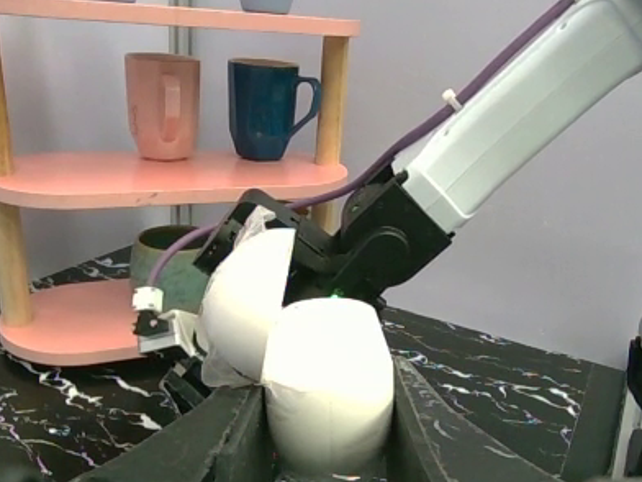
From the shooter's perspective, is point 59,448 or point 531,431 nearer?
point 59,448

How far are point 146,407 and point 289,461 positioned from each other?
0.546m

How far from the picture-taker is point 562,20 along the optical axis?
0.397m

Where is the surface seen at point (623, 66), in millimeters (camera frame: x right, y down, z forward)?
(182, -105, 386)

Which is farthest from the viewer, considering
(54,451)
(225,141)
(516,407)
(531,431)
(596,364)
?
(225,141)

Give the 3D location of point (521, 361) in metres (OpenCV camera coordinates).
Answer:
(0.244, 0.147, 0.762)

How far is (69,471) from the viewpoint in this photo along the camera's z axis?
52.4cm

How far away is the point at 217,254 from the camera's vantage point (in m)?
0.433

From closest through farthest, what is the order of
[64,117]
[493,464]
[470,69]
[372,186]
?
[493,464] < [372,186] < [470,69] < [64,117]

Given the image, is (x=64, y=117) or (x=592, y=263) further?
(x=64, y=117)

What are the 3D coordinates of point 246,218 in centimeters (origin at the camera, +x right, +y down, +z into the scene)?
(-4.9, -1.4, 42.6)

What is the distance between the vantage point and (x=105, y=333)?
69.2 centimetres

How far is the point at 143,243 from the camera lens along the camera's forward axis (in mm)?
753

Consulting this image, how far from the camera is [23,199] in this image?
0.604 m

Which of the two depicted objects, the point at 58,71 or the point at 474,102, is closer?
the point at 474,102

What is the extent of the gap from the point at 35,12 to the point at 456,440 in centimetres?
58.0

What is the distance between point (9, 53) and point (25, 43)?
0.026 m

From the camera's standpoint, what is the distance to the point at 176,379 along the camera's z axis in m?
0.456

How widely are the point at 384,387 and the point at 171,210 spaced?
101.8 centimetres

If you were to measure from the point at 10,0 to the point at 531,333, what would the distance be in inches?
28.11

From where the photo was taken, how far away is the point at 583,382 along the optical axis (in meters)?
0.726

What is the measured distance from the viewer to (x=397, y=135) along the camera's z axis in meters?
0.882

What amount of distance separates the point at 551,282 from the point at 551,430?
259 mm
